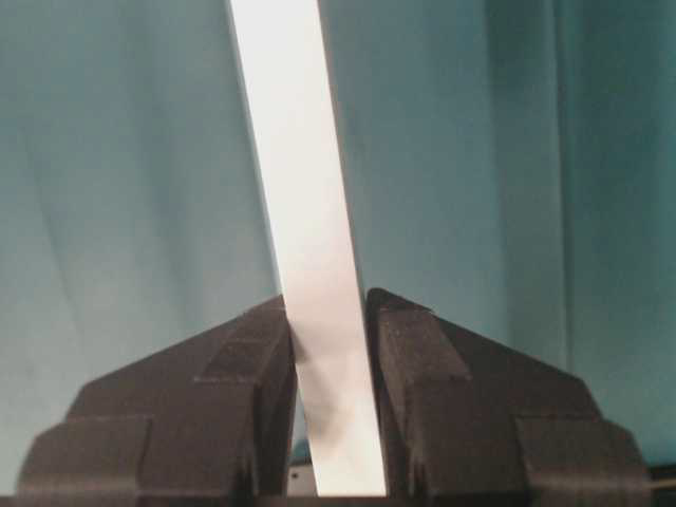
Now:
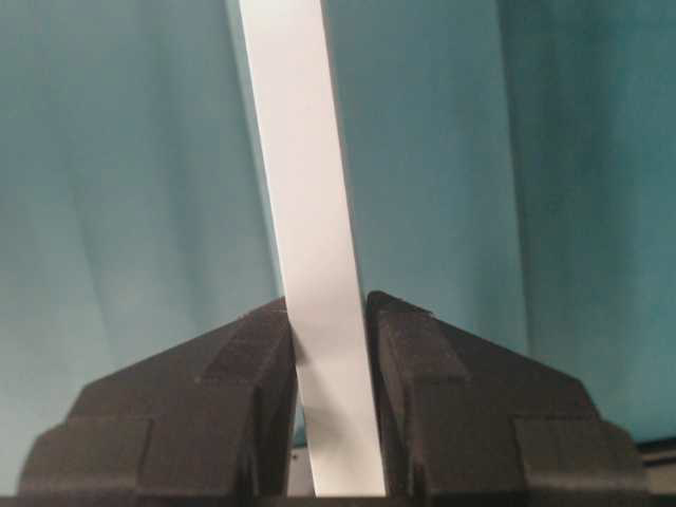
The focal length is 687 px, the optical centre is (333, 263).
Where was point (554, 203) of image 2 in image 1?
[602, 194]
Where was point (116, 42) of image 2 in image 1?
out of view
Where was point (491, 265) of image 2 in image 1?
[525, 266]
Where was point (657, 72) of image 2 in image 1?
out of view
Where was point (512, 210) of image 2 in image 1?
[553, 202]
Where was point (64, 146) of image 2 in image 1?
[25, 119]
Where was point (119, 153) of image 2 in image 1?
[90, 128]
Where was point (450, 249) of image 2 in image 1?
[478, 247]
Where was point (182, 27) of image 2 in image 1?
out of view
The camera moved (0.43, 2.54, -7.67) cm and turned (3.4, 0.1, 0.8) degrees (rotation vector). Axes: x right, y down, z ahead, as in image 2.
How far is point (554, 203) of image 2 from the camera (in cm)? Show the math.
In image 1: (602, 194)
Lens distortion: small
Without the rotation = (602, 194) rotated by (-3.4, -0.1, -0.8) degrees = (599, 231)
Disparity in x = 599 - 554 = 45 px
Pixels from centre = 599 - 333 = 266 px
Depth = (focal length * move right - pixels from centre * move ahead) / disparity = (687 * 0.43 - 266 * (-7.67)) / 45 = (295.41 - (-2040.22)) / 45 = 2335.63 / 45 = 51.9 cm
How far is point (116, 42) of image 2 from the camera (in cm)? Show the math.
In image 1: out of view, so can't triangulate
Depth ≈ 49.8 cm
